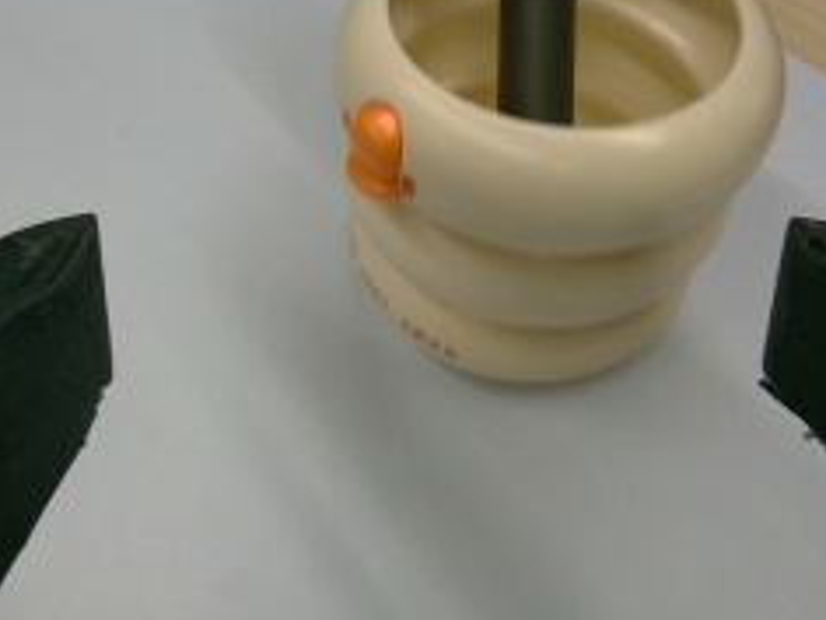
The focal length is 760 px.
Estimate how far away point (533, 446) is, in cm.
20.8
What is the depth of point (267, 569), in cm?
19.2
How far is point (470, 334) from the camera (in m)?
0.197
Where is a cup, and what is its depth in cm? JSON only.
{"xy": [537, 229], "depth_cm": 15.4}
